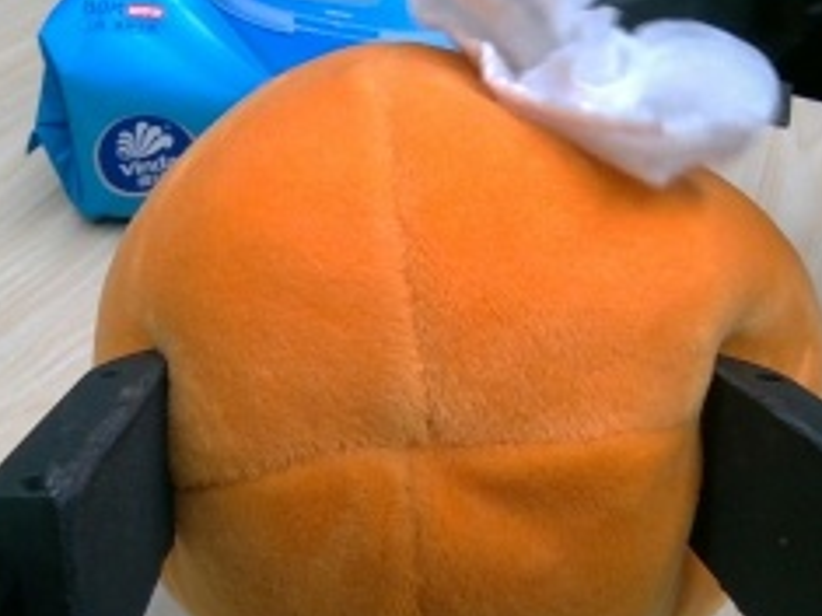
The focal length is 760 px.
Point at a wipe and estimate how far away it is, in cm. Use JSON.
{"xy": [662, 92], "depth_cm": 8.4}
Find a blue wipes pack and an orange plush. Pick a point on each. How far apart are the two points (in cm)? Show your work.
Blue wipes pack: pixel (173, 33), depth ~ 24.0 cm
Orange plush: pixel (438, 313), depth ~ 7.4 cm
Difference in the image plane ~ 11.7 cm
Depth difference = 24.0 - 7.4 = 16.6 cm
Distance = sqrt(difference in the image plane**2 + depth difference**2) = sqrt(11.7**2 + 16.6**2) = 20.3 cm
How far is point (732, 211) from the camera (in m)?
0.09
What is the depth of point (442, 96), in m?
0.08
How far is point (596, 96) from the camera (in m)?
0.08
